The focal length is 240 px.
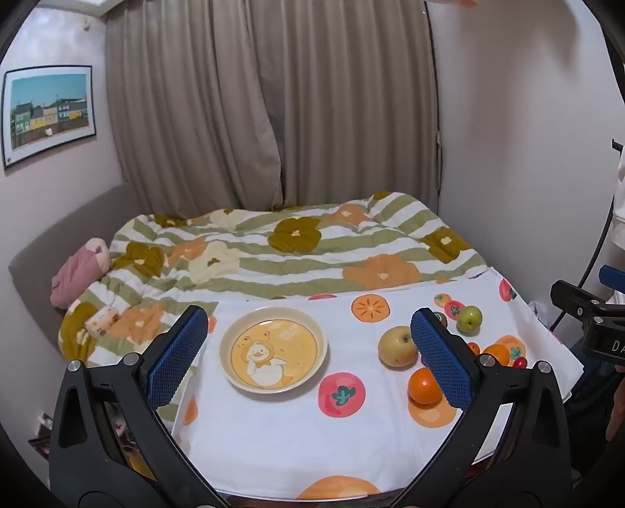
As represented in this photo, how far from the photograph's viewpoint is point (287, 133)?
4.080 ft

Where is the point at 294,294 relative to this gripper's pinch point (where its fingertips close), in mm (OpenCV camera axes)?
(-56, 156, 694)

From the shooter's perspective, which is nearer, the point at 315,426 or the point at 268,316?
the point at 315,426

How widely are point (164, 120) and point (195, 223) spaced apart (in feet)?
2.353

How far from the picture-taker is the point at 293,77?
1111 mm

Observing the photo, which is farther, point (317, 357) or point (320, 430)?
point (317, 357)

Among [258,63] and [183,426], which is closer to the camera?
[183,426]

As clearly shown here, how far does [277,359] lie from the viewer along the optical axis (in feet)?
1.268

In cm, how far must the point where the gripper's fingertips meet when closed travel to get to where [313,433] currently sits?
28.0

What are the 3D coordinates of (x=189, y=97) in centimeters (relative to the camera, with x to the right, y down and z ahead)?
(-71.4, -83.3, 110.5)

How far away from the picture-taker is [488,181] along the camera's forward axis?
0.919 m

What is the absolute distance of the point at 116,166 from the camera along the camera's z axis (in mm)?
1217

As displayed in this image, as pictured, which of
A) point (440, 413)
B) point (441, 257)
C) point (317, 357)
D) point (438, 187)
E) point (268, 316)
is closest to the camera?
point (440, 413)

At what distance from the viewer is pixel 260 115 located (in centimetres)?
110.9

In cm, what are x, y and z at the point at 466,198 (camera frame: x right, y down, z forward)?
(88.2, -23.1, 113.7)

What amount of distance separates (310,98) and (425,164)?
2.721ft

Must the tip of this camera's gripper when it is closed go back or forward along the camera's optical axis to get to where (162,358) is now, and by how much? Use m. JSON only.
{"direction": "back", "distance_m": 0.060}

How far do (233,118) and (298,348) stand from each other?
121.1 cm

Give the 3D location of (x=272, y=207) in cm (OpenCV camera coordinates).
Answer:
(-22.3, -18.6, 139.6)

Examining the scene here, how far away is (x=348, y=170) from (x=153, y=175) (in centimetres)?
129.2

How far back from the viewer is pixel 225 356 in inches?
14.85

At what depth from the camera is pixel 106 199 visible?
104.6 centimetres

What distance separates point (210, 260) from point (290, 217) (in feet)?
1.499

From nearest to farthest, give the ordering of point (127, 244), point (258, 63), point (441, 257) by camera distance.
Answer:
1. point (441, 257)
2. point (127, 244)
3. point (258, 63)

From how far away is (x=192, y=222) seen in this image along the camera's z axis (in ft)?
4.778

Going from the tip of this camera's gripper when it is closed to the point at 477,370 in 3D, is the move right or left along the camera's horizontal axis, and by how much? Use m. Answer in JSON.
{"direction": "right", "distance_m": 0.059}

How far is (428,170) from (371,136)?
0.442 m
